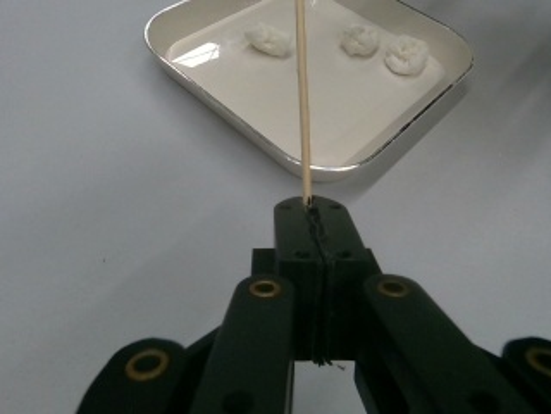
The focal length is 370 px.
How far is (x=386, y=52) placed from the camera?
0.230 meters

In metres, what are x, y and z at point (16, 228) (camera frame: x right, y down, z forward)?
(-0.108, 0.009, 0.152)

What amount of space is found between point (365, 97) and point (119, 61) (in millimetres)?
144

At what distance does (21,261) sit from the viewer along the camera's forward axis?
145 millimetres

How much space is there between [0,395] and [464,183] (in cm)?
21.0

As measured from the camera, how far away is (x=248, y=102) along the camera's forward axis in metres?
0.202

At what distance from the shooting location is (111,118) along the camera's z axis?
0.622 ft

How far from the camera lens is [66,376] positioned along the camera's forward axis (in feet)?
0.409

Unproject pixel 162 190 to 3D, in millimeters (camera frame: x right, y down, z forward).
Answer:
(-51, -7, 169)

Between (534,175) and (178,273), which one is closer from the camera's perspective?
(178,273)

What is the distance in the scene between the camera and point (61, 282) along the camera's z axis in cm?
14.2

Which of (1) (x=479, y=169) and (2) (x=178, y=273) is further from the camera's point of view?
(1) (x=479, y=169)

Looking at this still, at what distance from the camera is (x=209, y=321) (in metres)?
0.139

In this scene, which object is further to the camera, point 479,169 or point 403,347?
point 479,169

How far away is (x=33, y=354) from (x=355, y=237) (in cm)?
11.9

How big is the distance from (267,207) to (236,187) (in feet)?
0.059

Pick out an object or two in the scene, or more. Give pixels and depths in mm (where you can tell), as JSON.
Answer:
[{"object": "thin wooden skewer", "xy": [302, 95]}, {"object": "white square tray", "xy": [191, 18], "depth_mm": 225}]

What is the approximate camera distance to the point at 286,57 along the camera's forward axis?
0.226 meters
